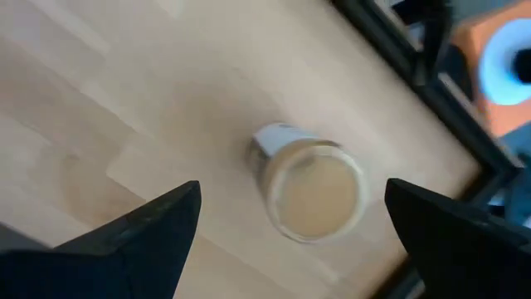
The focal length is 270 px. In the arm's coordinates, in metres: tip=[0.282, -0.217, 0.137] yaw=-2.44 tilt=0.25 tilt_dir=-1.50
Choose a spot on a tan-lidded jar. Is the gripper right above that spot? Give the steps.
Tan-lidded jar: at (310, 178)
Where the gripper would land: (274, 175)
Gap right in the image ≈ 0.020 m
Gap up in the image ≈ -0.003 m
Image right, in the arm's axes = (cos(yaw), sin(yaw)) = (cos(-2.44), sin(-2.44)) = (-0.764, -0.645)
Image up, in the arm's axes = (-sin(yaw), cos(yaw)) = (0.645, -0.764)
Move = gap right × image right + gap up × image up = 0.020 × (-0.764, -0.645) + (-0.003) × (0.645, -0.764) = (-0.017, -0.011) m
New position = tip + move = (0.282, -0.217) + (-0.017, -0.011) = (0.265, -0.228) m
Distance to move = √((-0.017)² + (-0.011)²) = 0.02025 m
Lined up (within 0.02 m)? 0.02025 ≥ 0.02, so no
